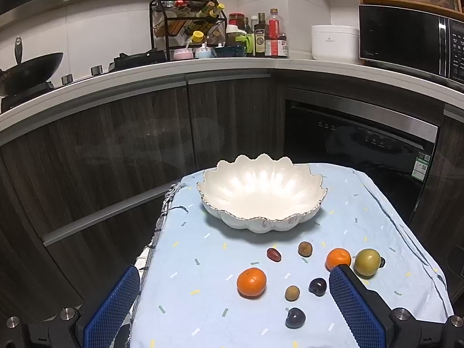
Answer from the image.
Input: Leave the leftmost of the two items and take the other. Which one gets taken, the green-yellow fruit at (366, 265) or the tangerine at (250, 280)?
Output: the green-yellow fruit
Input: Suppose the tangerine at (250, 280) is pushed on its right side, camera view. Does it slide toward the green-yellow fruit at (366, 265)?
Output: no
